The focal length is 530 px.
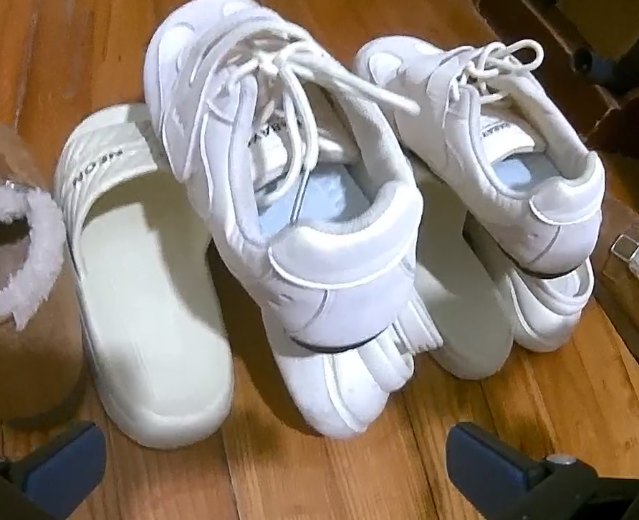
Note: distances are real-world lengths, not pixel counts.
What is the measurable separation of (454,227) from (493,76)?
0.154 m

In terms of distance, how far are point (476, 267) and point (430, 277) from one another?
5.4 cm

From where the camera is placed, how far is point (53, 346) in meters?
0.251

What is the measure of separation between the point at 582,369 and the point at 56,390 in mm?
461

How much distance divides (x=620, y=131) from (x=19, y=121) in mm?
758

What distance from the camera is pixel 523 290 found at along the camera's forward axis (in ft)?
1.425

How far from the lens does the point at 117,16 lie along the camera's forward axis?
1.676 ft

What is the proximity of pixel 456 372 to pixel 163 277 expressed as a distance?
23.3 centimetres

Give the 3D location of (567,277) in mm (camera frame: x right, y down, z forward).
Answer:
(222, 12, 442)

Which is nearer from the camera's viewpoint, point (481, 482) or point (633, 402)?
point (481, 482)

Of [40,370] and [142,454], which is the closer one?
[40,370]

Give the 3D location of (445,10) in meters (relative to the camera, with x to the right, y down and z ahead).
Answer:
(0.207, -0.404, 0.782)

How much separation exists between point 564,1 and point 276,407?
0.851 m

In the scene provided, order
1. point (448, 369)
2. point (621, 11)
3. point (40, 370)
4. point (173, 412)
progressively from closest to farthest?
1. point (40, 370)
2. point (173, 412)
3. point (448, 369)
4. point (621, 11)

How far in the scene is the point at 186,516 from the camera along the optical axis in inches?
11.36

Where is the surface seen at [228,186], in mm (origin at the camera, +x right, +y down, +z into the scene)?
(-42, -34, 243)

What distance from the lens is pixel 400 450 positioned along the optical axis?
364 mm

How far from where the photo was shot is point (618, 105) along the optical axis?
644 millimetres

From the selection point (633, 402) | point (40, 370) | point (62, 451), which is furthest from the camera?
point (633, 402)

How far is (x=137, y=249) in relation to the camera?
0.338 metres

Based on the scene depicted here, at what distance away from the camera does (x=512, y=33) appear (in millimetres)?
795

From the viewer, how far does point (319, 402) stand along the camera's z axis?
0.939 feet

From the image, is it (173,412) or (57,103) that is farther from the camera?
(57,103)
